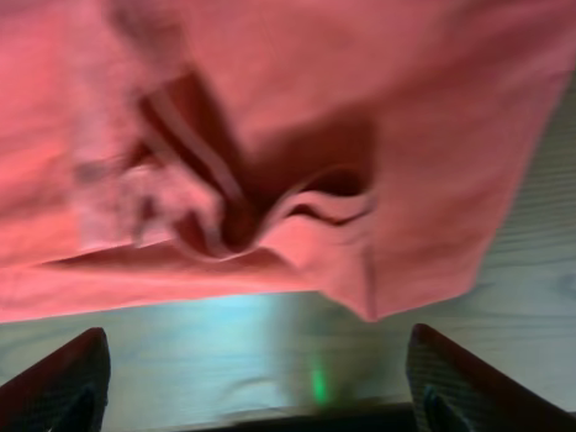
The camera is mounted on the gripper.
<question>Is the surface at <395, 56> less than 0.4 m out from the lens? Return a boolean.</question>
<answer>True</answer>
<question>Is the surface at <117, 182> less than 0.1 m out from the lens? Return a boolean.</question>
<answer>False</answer>
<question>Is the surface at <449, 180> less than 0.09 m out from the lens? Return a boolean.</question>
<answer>False</answer>
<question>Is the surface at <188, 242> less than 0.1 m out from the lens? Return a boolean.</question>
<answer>False</answer>
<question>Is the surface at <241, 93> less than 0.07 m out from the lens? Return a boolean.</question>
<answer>False</answer>
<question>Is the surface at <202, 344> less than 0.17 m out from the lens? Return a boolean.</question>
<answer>False</answer>
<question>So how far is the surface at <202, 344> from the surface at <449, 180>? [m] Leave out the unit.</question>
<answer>0.198</answer>
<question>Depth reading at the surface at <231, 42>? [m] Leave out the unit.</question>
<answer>0.138</answer>
